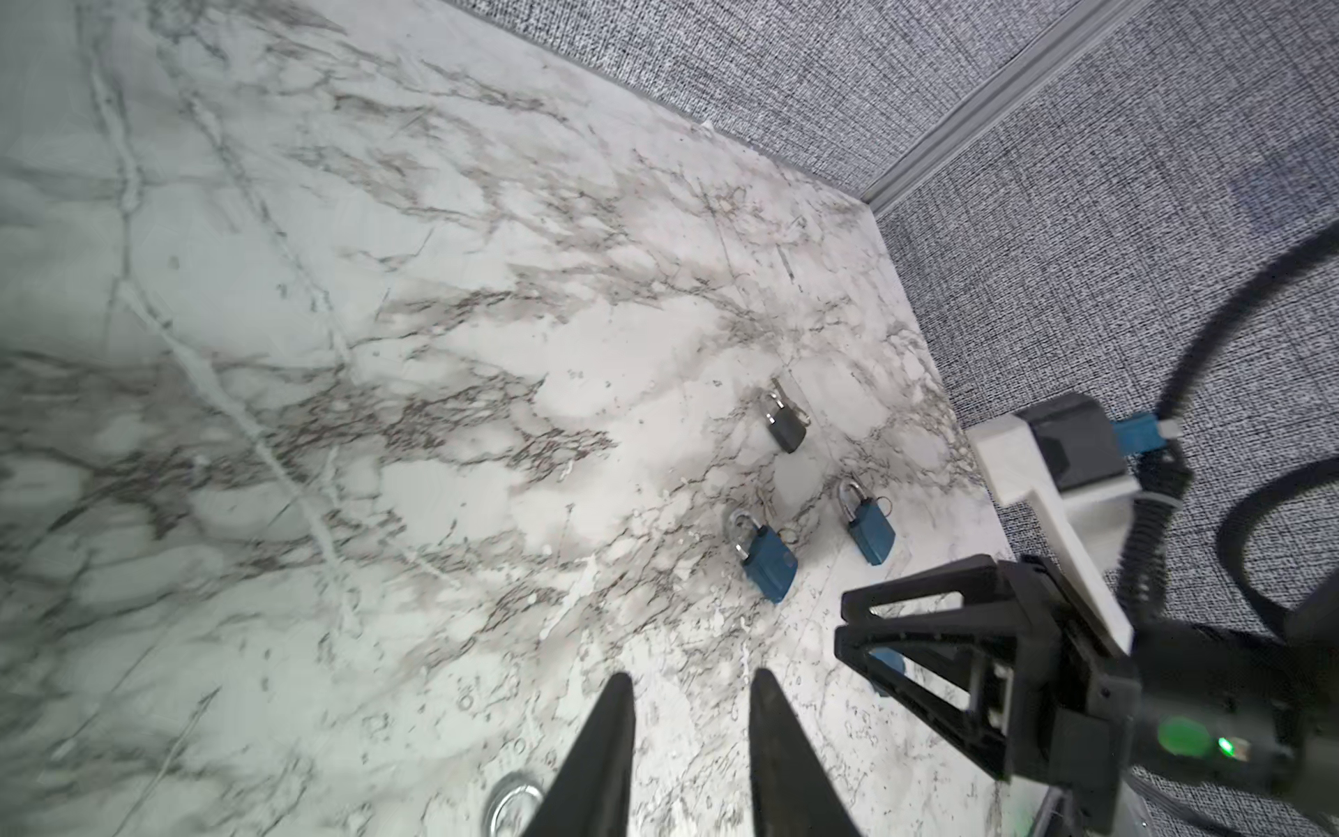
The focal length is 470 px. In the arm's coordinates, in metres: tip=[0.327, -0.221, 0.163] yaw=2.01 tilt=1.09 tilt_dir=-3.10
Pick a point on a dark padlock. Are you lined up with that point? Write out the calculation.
Dark padlock: at (788, 420)
Going straight down, the gripper lands at: (470, 699)
Gap right in the picture ≈ 0.214 m
Gap up in the picture ≈ 0.194 m
Picture right, in the arm's axes = (cos(yaw), sin(yaw)) = (cos(2.01), sin(2.01)) = (-0.425, 0.905)
Picture up, in the arm's axes = (-sin(yaw), cos(yaw)) = (-0.905, -0.425)
Move = gap right × picture right + gap up × picture up = 0.214 × (-0.425, 0.905) + 0.194 × (-0.905, -0.425) = (-0.267, 0.111) m
Target = tip + move = (0.327, -0.221) + (-0.267, 0.111) = (0.060, -0.110) m
Length of the move = √((-0.267)² + 0.111²) = 0.289 m
Lined up (within 0.02 m)? 0.289 ≥ 0.02, so no
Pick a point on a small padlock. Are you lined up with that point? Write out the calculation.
Small padlock: at (867, 524)
Going straight down, the gripper lands at: (470, 699)
Gap right in the picture ≈ 0.296 m
Gap up in the picture ≈ 0.123 m
Picture right, in the arm's axes = (cos(yaw), sin(yaw)) = (cos(2.01), sin(2.01)) = (-0.425, 0.905)
Picture up, in the arm's axes = (-sin(yaw), cos(yaw)) = (-0.905, -0.425)
Move = gap right × picture right + gap up × picture up = 0.296 × (-0.425, 0.905) + 0.123 × (-0.905, -0.425) = (-0.237, 0.216) m
Target = tip + move = (0.327, -0.221) + (-0.237, 0.216) = (0.090, -0.005) m
Length of the move = √((-0.237)² + 0.216²) = 0.321 m
Lined up (within 0.02 m)? 0.321 ≥ 0.02, so no
